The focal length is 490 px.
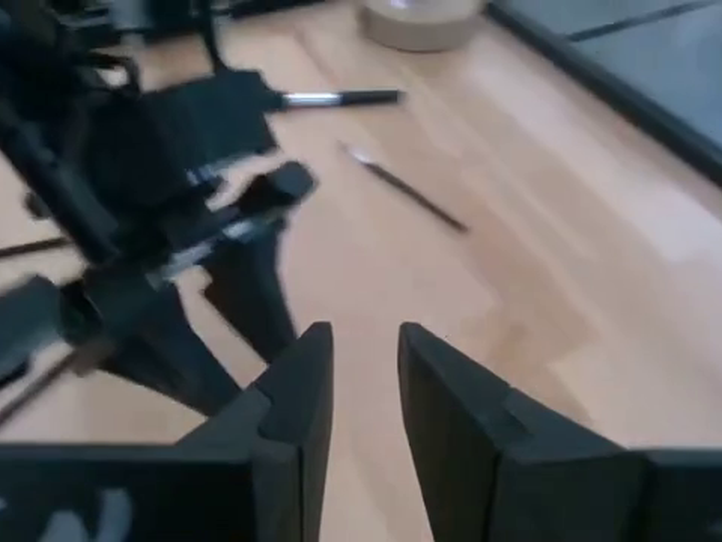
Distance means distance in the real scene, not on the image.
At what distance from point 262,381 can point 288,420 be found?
0.043 ft

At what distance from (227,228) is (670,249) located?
1.128 ft

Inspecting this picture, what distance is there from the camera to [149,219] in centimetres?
18.5

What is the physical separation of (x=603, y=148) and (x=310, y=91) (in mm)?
289

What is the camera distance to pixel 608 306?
1.169ft

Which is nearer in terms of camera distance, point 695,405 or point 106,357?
point 106,357

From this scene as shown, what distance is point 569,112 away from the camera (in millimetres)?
498

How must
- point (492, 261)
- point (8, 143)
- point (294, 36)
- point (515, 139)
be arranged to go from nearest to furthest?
point (8, 143) → point (492, 261) → point (515, 139) → point (294, 36)

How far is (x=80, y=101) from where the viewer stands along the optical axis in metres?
0.18

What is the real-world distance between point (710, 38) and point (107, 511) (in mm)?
3271

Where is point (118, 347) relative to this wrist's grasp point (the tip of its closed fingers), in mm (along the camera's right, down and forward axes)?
(-98, 11, 77)

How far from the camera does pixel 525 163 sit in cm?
44.8

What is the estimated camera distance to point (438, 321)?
342mm

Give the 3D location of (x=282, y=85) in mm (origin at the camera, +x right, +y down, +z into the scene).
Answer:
(-85, -199, 518)

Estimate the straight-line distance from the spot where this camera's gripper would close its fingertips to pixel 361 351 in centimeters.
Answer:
21.8

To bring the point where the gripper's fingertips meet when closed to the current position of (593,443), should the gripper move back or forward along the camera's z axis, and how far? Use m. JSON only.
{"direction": "back", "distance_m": 0.047}

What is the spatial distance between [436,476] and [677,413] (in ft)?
0.96

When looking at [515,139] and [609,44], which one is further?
[609,44]

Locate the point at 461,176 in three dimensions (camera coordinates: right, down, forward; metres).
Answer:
(0.086, -0.082, 0.435)

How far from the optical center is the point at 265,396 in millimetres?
70

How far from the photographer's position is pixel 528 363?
12.82 inches

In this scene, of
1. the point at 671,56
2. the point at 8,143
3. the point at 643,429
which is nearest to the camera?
the point at 8,143

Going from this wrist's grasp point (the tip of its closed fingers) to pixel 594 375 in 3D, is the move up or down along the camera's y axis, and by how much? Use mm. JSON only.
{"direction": "down", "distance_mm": 48}

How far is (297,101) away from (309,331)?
1.449 ft

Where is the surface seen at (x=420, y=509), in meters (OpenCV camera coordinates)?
(0.032, 0.129, 0.267)

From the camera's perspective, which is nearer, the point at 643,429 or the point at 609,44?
the point at 643,429

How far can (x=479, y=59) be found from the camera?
557 millimetres
